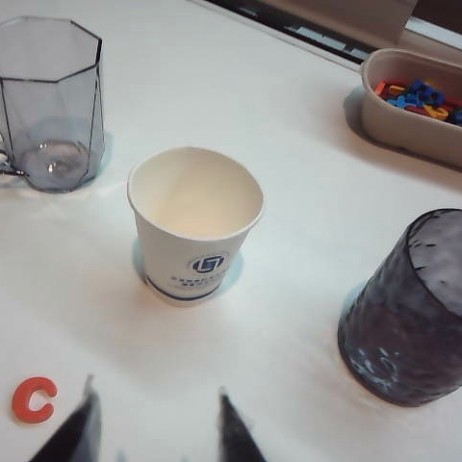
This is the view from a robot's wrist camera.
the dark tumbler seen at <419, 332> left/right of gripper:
Right
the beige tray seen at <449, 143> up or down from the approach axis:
Down
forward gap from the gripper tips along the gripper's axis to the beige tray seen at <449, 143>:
31 cm
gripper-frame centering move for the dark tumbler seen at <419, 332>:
Right: 11 cm, down: 7 cm
